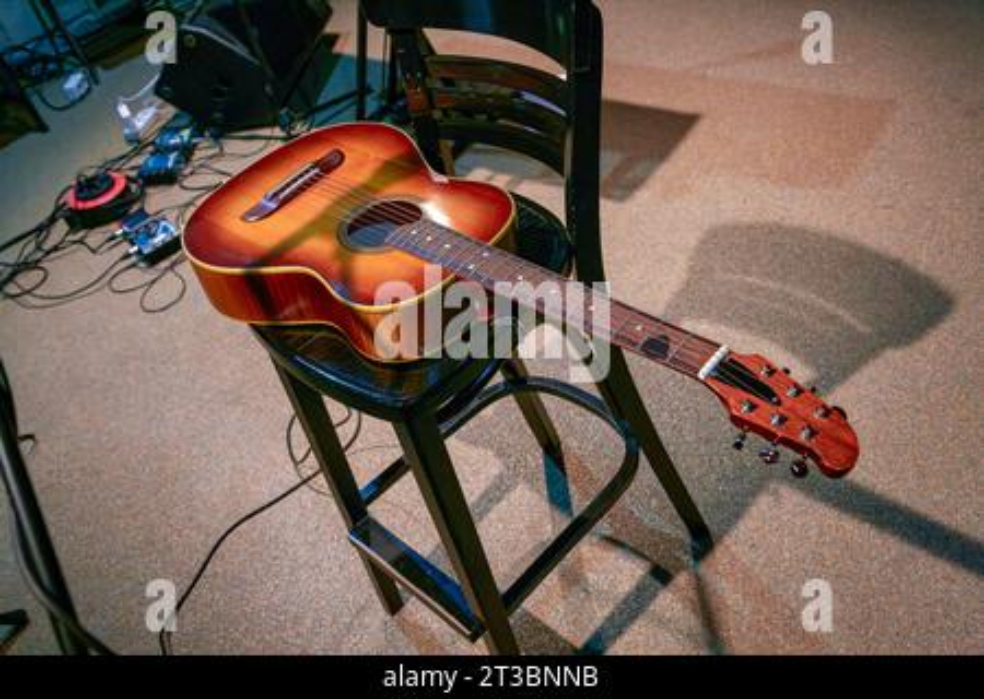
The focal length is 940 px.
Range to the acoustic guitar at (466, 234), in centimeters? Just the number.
118.6
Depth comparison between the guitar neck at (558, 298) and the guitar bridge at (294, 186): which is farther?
guitar bridge
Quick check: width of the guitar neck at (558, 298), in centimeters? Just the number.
5.0
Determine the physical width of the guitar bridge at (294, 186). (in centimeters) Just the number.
2.9
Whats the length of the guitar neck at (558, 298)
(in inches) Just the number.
16.3
